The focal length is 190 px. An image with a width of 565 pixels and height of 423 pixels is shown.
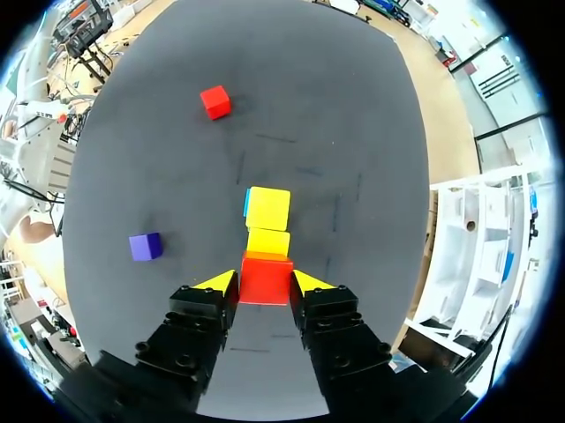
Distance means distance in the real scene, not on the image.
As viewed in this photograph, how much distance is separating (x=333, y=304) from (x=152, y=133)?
0.926ft

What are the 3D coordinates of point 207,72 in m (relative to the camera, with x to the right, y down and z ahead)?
(-0.099, -0.209, 0.226)

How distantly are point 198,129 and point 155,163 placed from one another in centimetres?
7.4

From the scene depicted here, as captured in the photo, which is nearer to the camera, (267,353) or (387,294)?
(267,353)

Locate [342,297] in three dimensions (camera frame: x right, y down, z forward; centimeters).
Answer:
(3.2, 4.2, 7.3)

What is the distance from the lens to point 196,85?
0.732ft

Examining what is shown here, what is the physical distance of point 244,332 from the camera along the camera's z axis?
212mm

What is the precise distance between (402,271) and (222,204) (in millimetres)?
302

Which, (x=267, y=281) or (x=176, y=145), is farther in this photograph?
(x=176, y=145)

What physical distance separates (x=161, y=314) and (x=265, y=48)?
454mm

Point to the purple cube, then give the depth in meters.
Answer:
(146,246), 0.176 meters

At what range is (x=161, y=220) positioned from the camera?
20.9 centimetres

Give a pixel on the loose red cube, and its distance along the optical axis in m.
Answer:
(214,101), 0.195 m

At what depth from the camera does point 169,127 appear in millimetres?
216

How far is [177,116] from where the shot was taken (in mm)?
218

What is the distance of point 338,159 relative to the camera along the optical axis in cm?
24.0

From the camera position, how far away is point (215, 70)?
0.228 meters

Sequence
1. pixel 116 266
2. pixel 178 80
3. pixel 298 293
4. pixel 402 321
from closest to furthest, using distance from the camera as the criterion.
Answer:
1. pixel 298 293
2. pixel 116 266
3. pixel 178 80
4. pixel 402 321

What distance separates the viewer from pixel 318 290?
0.080m
